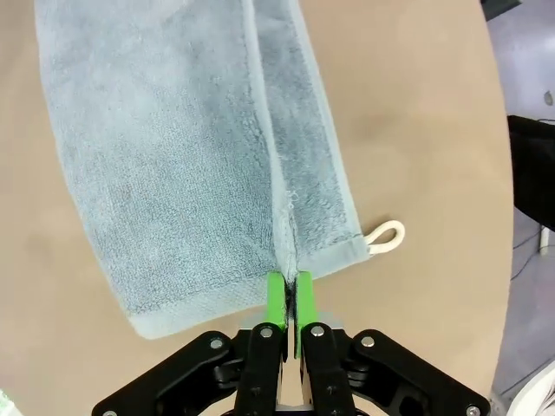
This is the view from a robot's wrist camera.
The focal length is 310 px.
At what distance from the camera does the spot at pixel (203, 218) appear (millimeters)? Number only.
195
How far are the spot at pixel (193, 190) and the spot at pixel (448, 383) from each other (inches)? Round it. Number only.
7
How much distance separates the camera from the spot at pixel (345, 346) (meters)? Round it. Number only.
0.10
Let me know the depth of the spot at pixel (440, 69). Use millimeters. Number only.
183
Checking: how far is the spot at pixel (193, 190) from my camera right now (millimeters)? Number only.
190
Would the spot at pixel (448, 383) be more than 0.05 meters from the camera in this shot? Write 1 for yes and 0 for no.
1
